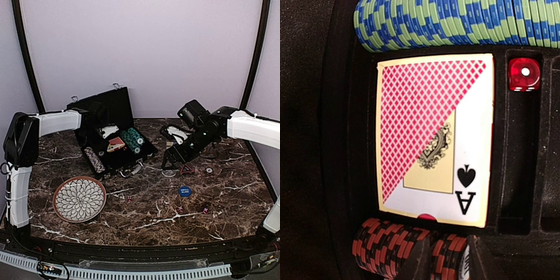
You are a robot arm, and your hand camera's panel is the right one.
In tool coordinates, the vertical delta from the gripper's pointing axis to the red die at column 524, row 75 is 80 millimeters up.
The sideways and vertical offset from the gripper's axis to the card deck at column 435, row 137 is 7 millimeters to the left and 47 millimeters up.
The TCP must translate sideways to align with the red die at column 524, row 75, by 38 millimeters to the right.
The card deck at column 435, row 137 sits 101 millimeters from the camera.
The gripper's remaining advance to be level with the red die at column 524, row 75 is 37 millimeters.
